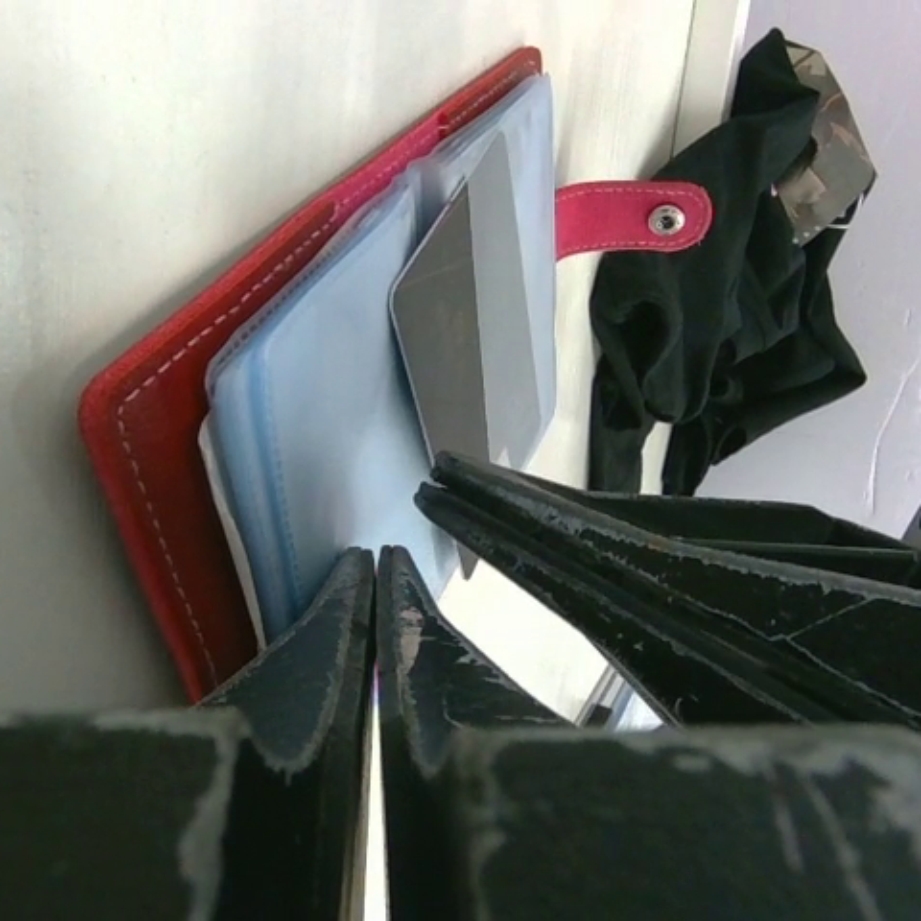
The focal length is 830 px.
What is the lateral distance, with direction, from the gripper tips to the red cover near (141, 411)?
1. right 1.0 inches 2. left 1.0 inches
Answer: 2. left 1.0 inches
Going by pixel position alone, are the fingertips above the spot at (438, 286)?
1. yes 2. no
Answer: 2. no
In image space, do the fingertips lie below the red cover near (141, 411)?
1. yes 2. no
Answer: 1. yes
